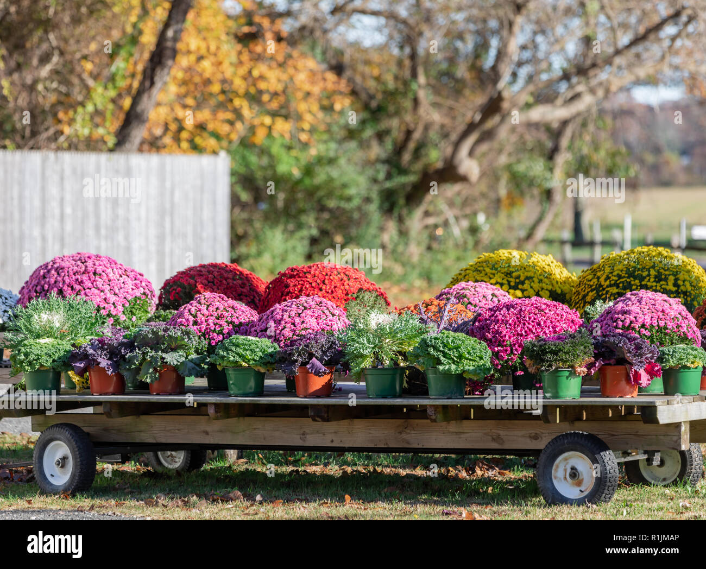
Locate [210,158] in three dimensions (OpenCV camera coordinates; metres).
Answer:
(-2.17, -1.93, 31.22)

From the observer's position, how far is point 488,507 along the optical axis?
41.1 ft

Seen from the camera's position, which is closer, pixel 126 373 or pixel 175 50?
pixel 126 373

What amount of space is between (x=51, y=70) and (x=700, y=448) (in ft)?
73.8

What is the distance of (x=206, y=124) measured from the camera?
125ft

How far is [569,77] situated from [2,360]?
83.0 feet

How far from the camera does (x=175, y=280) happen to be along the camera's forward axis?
17.7 m

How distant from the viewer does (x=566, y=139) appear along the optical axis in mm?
45344

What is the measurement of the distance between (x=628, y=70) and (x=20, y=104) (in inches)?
522

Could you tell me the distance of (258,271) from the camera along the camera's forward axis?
40.2 m

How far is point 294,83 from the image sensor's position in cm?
4019

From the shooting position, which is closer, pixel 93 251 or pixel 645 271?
pixel 645 271

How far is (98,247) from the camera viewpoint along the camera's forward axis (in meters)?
29.9

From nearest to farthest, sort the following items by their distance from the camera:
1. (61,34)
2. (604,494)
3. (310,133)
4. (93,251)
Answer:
(604,494)
(93,251)
(61,34)
(310,133)

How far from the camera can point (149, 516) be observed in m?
12.2

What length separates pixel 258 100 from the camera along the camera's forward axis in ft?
131

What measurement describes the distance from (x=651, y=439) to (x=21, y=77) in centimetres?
2434

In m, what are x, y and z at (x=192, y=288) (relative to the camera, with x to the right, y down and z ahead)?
(-1.37, 0.03, 17.45)

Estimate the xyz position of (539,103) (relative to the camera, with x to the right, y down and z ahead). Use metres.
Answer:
(3.99, -3.88, 43.78)

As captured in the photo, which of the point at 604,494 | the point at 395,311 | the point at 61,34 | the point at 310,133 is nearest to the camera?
the point at 604,494

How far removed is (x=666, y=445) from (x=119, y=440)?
420 centimetres

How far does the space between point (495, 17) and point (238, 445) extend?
28211mm

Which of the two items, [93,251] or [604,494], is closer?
[604,494]
